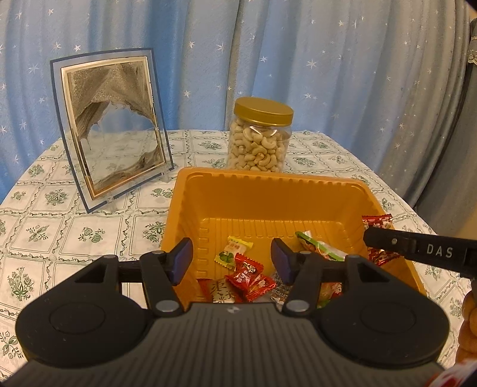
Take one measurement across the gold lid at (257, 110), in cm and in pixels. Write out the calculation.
True span: about 8.8 cm
Edges: (234, 106), (292, 117)
Apparent span = sqrt((292 - 234)^2 + (117 - 106)^2) = 59 px
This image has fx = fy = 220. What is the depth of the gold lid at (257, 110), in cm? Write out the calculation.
Distance = focal length * true span / apparent span = 220 * 8.8 / 59 = 32.8 cm
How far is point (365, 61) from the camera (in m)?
0.618
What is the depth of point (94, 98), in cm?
24.3
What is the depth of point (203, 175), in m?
0.276
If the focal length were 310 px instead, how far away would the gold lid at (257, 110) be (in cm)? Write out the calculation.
Distance = focal length * true span / apparent span = 310 * 8.8 / 59 = 46.2 cm
